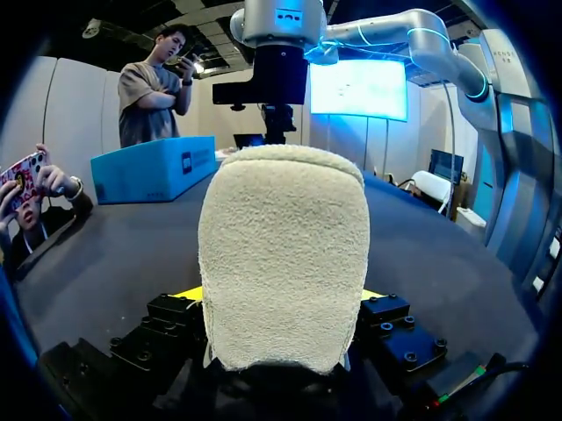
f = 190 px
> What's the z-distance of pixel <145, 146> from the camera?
Pixel <145, 146> appears at a camera distance of 306 millimetres.
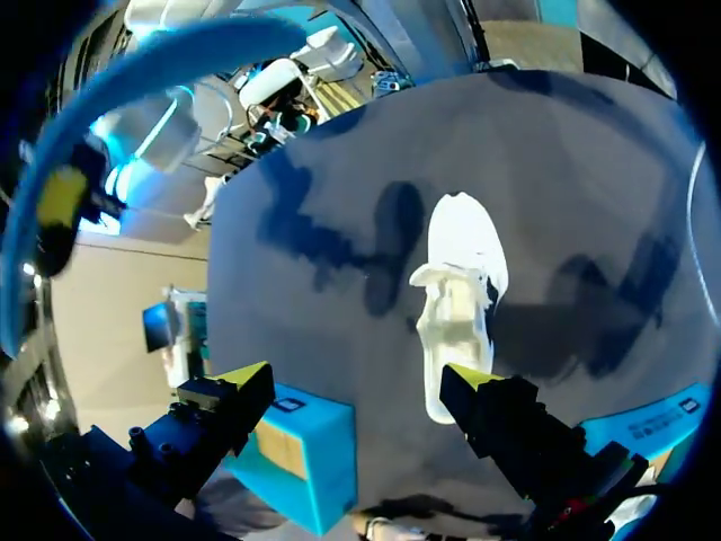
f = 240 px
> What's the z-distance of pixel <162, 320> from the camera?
Pixel <162, 320> appears at a camera distance of 1250 millimetres.
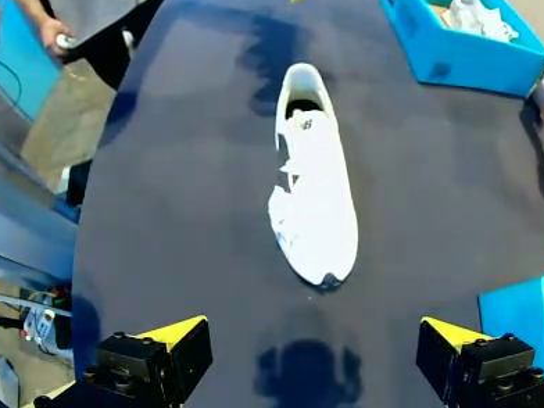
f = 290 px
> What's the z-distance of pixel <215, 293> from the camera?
Pixel <215, 293> appears at a camera distance of 379 millimetres.
